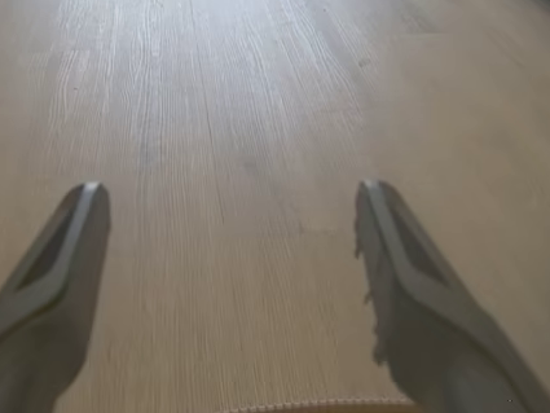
1. Where along the depth axis is point x=291, y=246, counting from the camera in cm? Reply in plain English.
I'd estimate 82.8 cm.
2. What's the distance between point x=291, y=246 and point x=476, y=48 in cm? Reply in plain English.
I'd say 67.9 cm.
3. Work out whether point x=38, y=102 or point x=476, y=48 is the more distant one. Reply in plain English.
Point x=476, y=48 is the farther one.
4. What's the depth of point x=541, y=83 in this frame in cm? Reply in plain English.
Roughly 115.1 cm from the viewpoint.
5. What's the depth to point x=180, y=363 in cm? Reply in plain English.
I'd say 69.2 cm.
6. Now find how far point x=541, y=83 is from point x=242, y=5. Report lengths in cm. Reply in plain English.
It comes to 65.5 cm.
7. Of the two, point x=313, y=74 and point x=242, y=5, which is closest to the camera? Reply in plain English.
It's point x=313, y=74.
8. how far is point x=38, y=102 from point x=180, y=363 in real life
Report lengths in cm. Reply in plain English.
I'd say 60.7 cm.
